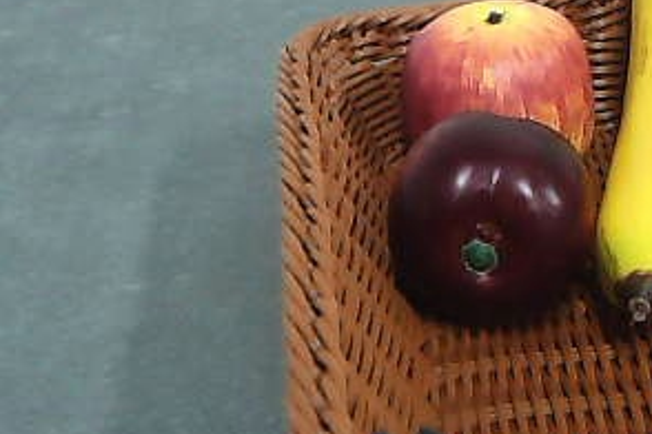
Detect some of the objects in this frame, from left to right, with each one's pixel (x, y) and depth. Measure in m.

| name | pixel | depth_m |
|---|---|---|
| dark purple fruit | [491, 218] | 0.285 |
| red apple | [517, 58] | 0.334 |

